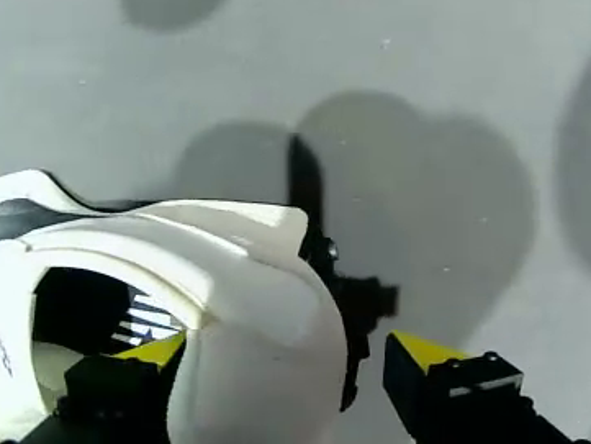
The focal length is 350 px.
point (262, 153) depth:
15.9 cm
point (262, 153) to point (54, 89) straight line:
13.7 cm
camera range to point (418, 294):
16.4 cm
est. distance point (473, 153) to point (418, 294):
7.6 cm
